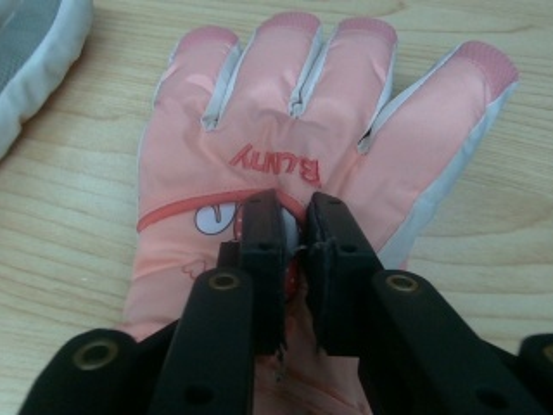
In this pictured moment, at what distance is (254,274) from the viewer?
0.252 ft

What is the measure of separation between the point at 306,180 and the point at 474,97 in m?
0.062

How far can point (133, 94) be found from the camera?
0.160 m

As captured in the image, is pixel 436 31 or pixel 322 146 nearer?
pixel 322 146

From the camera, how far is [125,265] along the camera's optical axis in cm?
13.4

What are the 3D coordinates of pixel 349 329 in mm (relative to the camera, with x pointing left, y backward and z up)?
(-15, -79, -25)

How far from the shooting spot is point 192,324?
0.059 m

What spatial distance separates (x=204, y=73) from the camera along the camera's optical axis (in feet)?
0.486

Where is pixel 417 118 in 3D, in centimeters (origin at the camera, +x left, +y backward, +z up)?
(-4.6, -12.5, 2.9)

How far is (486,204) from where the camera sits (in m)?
0.160

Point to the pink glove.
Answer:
(303, 130)

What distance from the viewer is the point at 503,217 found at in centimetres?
15.9

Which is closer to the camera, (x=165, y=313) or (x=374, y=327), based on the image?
(x=374, y=327)

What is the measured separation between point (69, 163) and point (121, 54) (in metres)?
0.058

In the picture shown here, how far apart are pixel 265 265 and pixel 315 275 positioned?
0.014 metres

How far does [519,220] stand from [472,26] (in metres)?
0.102

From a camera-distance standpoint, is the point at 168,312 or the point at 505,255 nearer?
the point at 168,312

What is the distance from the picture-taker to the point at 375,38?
149mm
